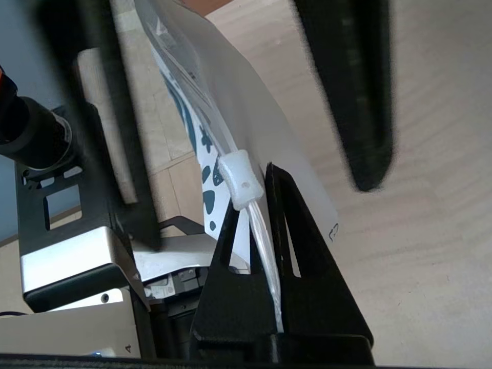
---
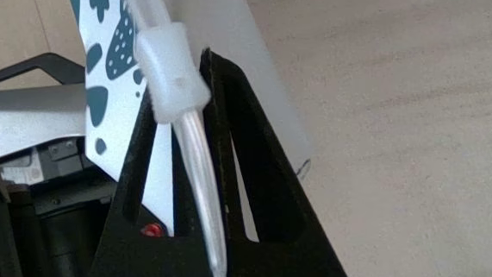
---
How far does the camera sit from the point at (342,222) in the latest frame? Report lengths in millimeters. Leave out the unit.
213
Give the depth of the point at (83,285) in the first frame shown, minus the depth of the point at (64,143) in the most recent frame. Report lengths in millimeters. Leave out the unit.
-365
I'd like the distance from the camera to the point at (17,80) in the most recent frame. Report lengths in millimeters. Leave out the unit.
821
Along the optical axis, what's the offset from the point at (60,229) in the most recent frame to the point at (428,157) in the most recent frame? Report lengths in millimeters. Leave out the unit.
-597
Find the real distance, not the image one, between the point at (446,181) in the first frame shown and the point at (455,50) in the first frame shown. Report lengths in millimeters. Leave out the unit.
96
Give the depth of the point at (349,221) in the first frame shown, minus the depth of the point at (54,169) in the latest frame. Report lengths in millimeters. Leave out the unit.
-604
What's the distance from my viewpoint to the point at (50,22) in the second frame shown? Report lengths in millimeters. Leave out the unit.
1062
